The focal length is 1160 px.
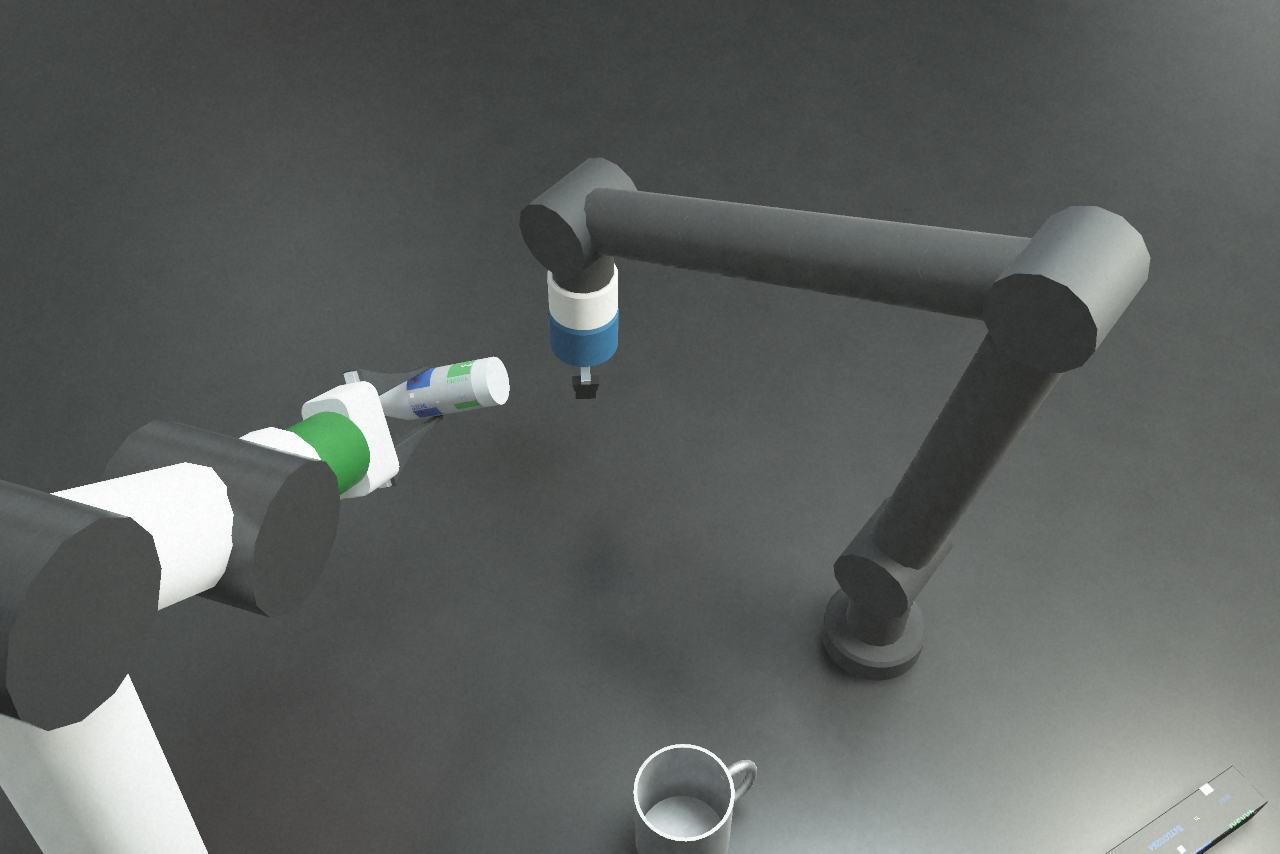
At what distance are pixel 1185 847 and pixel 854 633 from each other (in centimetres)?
35.3

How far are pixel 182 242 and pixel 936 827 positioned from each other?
127.9 cm

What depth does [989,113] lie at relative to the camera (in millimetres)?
1860

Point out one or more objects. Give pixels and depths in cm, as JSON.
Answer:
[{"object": "mug", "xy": [687, 801], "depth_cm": 112.6}]

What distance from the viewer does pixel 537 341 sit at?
1.541 meters

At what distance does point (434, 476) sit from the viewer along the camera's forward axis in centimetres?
139.5

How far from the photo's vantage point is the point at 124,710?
2.150 ft

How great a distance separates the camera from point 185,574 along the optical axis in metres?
0.687

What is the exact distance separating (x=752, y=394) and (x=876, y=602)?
0.424 meters

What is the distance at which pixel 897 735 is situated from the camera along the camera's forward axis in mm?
1172

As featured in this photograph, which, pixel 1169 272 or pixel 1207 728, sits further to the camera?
pixel 1169 272

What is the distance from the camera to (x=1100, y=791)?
1.131m

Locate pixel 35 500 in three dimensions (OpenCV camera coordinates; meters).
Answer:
(-0.298, 0.036, 0.573)

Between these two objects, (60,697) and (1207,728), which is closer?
(60,697)

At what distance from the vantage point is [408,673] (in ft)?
4.016

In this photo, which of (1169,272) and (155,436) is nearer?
(155,436)

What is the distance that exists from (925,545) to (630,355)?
1.908 ft

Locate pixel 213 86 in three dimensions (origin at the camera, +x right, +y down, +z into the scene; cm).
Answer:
(-71.0, -56.7, 193.9)
